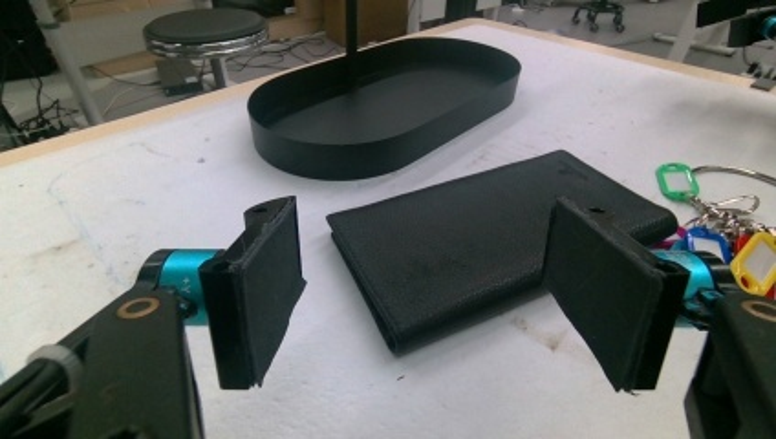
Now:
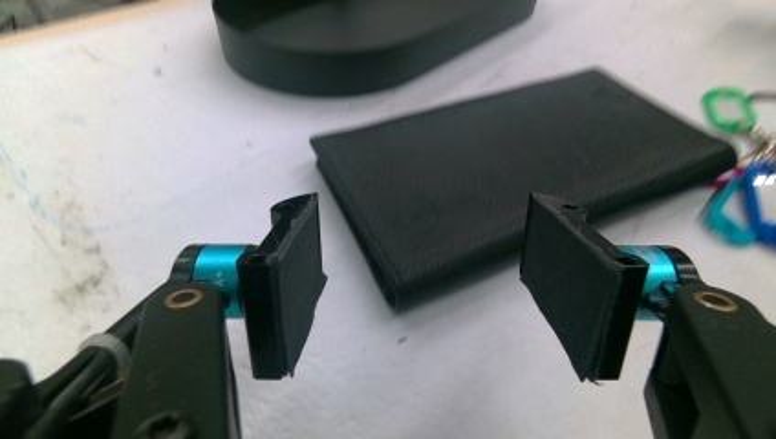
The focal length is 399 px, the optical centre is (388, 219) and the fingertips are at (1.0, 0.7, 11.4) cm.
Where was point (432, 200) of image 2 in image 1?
[424, 264]
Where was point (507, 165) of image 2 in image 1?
[485, 234]
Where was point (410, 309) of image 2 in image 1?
[407, 353]
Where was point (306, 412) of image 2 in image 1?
[325, 434]
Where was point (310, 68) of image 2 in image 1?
[323, 157]
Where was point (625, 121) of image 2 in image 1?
[584, 194]
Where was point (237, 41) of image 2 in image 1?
[264, 134]
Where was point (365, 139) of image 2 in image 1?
[370, 216]
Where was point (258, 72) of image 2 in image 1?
[282, 160]
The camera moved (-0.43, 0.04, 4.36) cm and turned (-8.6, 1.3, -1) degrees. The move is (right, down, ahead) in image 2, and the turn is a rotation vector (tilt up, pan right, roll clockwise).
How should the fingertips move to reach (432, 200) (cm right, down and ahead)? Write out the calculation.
Same point in image 1: (424, 264)
Lens distortion: small
Without the rotation = (424, 264) rotated by (8.6, -1.3, 1) degrees = (414, 204)
Disparity in x = 414 - 432 = -18 px
Pixels from centre = 414 - 388 = 26 px
Depth = (focal length * move right - pixels from centre * move ahead) / disparity = (399 * (-0.43) - 26 * 4.36) / (-18) = (-171.57 - 113.36) / (-18) = -284.93 / (-18) = 15.8 cm
Right of the camera = (x - centre x) * depth / focal length = (432 - 388) * 15.8 / 399 = 1.7 cm
Down from the camera = (y - centre y) * depth / focal length = (200 - 219) * 15.8 / 399 = -0.8 cm
From the fingertips = (right, down, depth) - fingertips = (1.7, -0.8, 15.8) - (1.0, 0.7, 11.4) = (0.7, -1.5, 4.4) cm
Would closing now pinch that exact spot? no
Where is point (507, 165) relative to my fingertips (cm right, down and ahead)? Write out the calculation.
Same point in image 1: (485, 234)
Lens distortion: small
Without the rotation = (485, 234) rotated by (8.6, -1.3, 1) degrees = (476, 176)
Disparity in x = 476 - 507 = -31 px
Pixels from centre = 476 - 388 = 88 px
Depth = (focal length * move right - pixels from centre * move ahead) / disparity = (399 * (-0.43) - 88 * 4.36) / (-31) = (-171.57 - 383.68) / (-31) = -555.25 / (-31) = 17.9 cm
Right of the camera = (x - centre x) * depth / focal length = (507 - 388) * 17.9 / 399 = 5.3 cm
Down from the camera = (y - centre y) * depth / focal length = (165 - 219) * 17.9 / 399 = -2.4 cm
From the fingertips = (right, down, depth) - fingertips = (5.3, -2.4, 17.9) - (1.0, 0.7, 11.4) = (4.3, -3.1, 6.5) cm
Would closing now pinch that exact spot? no
